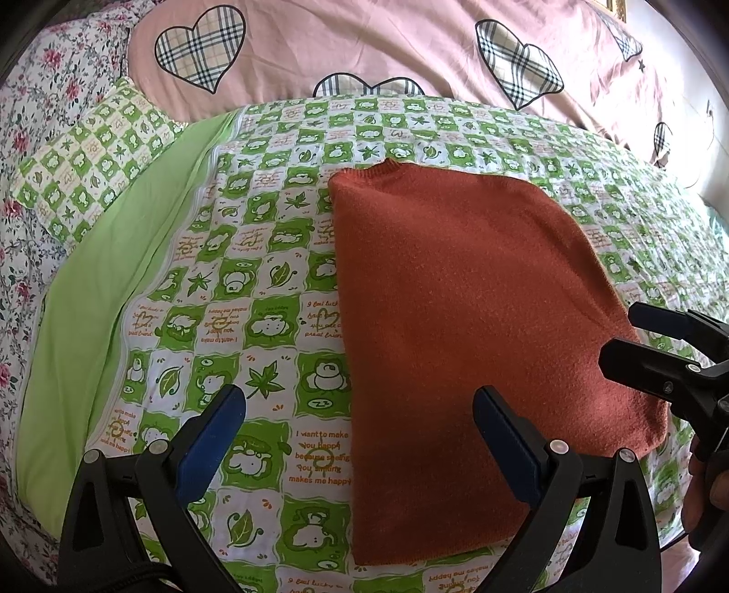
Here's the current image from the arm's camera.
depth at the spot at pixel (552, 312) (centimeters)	15.6
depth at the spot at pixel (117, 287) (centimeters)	22.4
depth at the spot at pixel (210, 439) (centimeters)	7.4
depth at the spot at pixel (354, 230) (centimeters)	19.6
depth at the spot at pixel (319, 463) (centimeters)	14.1
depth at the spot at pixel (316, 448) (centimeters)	14.7
